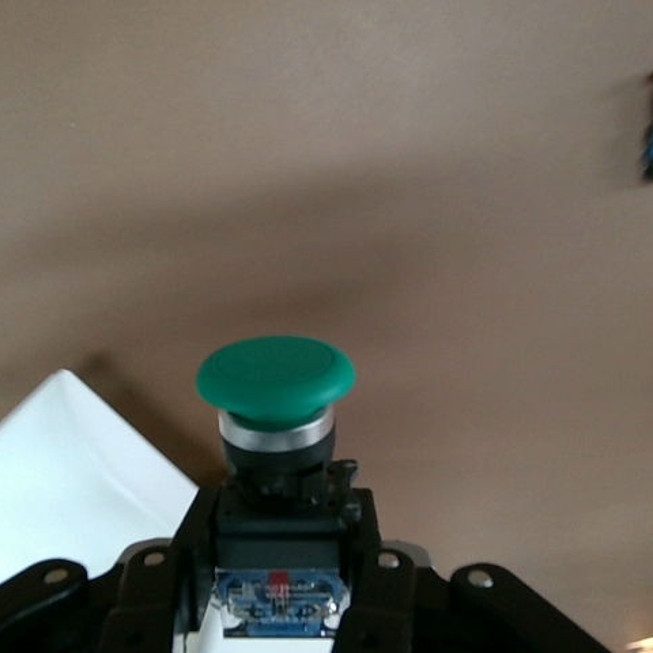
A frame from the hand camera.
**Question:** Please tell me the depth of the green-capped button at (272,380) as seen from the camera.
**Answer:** 12.8 centimeters

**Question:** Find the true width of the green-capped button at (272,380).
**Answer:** 3.9 centimeters

